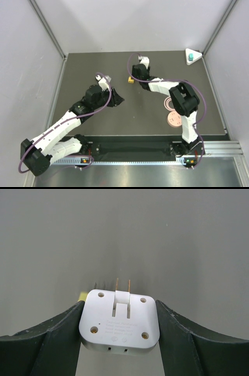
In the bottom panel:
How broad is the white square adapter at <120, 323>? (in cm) Roughly 6.6 centimetres.
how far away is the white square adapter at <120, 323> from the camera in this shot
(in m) The camera is 0.127 metres from the white square adapter at <120, 323>.
